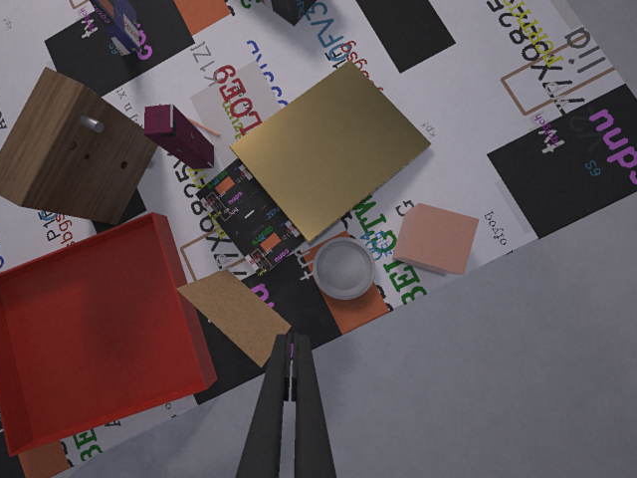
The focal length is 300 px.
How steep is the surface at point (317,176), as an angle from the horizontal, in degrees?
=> 9°
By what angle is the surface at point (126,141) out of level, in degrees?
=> 90°
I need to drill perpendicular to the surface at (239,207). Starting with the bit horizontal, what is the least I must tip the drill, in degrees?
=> 90°
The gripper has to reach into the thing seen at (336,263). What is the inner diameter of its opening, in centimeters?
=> 5 cm
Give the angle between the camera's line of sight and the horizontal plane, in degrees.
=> 85°
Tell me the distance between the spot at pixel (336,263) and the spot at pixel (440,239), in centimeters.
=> 9 cm
